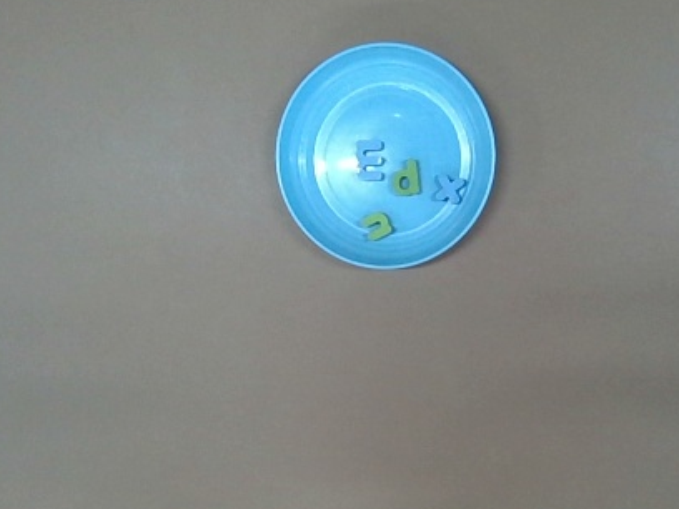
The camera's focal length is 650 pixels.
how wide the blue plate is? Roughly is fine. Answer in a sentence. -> The span of the blue plate from edge to edge is 20 centimetres.
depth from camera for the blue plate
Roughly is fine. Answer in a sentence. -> From the lens, the blue plate is about 60 centimetres away.
